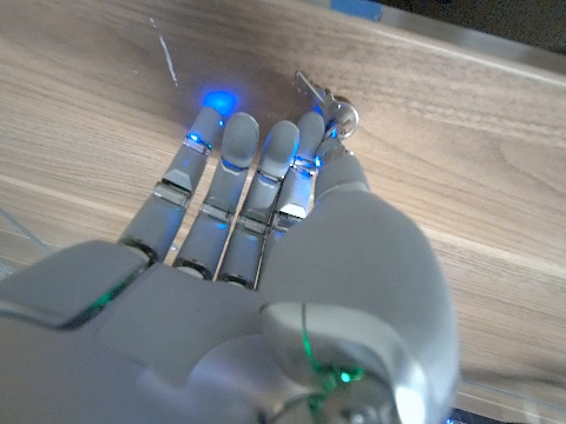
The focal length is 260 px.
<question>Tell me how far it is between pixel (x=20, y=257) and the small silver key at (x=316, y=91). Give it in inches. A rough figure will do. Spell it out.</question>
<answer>Twenty-eight inches.</answer>
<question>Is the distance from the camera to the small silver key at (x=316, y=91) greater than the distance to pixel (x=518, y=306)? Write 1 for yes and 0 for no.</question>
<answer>0</answer>
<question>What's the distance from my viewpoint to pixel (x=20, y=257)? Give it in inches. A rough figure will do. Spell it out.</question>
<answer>Twenty-one inches.</answer>
